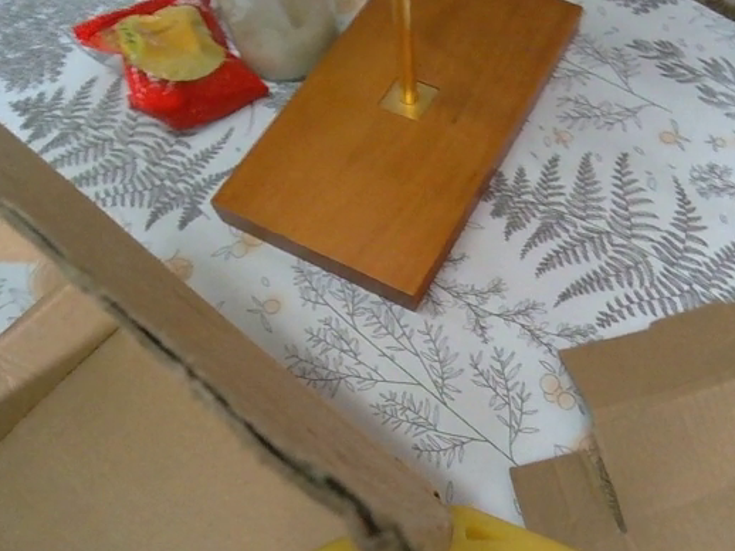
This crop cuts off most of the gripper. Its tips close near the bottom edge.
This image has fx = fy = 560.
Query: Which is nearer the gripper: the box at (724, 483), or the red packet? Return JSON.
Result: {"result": "box"}
